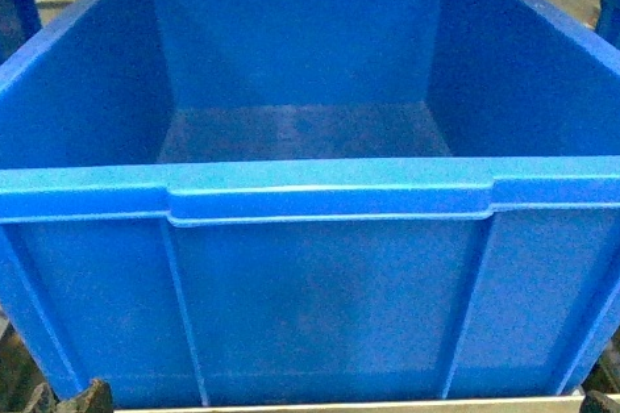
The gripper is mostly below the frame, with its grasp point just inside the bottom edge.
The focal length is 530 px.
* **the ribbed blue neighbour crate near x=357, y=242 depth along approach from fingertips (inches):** 4.7
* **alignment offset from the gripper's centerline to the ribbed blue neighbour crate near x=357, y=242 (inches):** right by 0.6; down by 0.9
